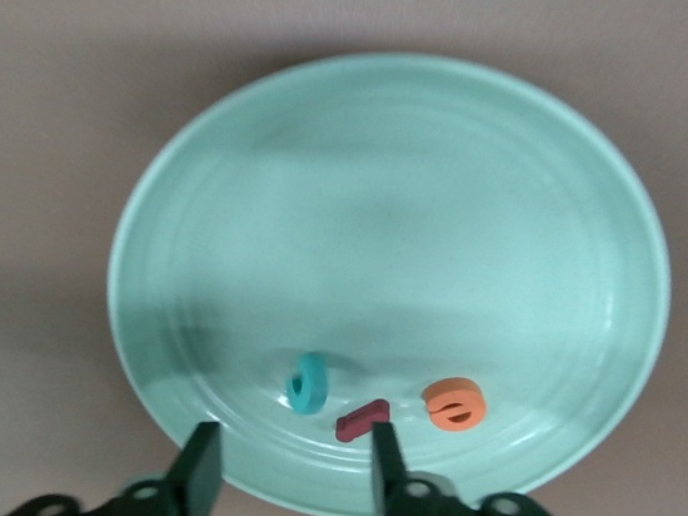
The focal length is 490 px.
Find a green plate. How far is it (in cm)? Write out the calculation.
Pixel: (448, 183)
Edges: (113, 333), (663, 234)
Size in the image = √((663 − 113)² + (333 − 234)²) = 559 px
Real size ≈ 19.1 cm
Distance = focal length × real size / size in the image = 490 × 19.1 / 559 = 16.7 cm
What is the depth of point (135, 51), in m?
0.162
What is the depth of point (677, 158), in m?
0.167
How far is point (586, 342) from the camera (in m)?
0.188
